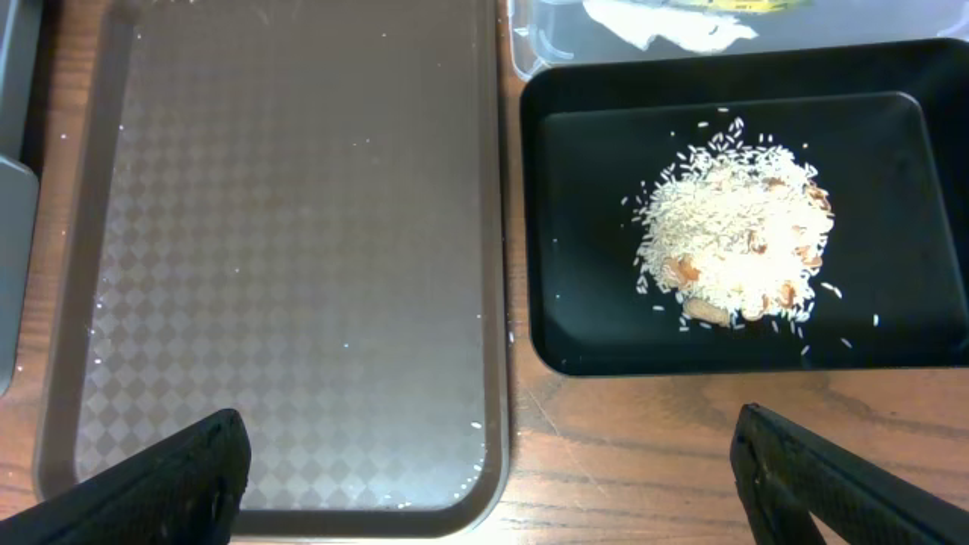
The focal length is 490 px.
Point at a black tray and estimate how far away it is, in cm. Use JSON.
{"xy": [866, 100], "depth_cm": 31.8}
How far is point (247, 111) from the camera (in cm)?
35.9
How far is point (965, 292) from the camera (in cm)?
28.8
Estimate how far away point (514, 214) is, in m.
0.324
